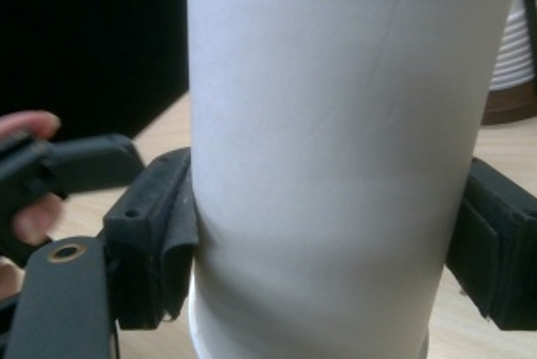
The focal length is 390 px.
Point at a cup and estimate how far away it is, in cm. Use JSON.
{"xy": [336, 154], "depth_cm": 5.6}
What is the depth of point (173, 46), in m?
1.444
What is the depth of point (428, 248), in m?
0.070
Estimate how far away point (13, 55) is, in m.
1.107
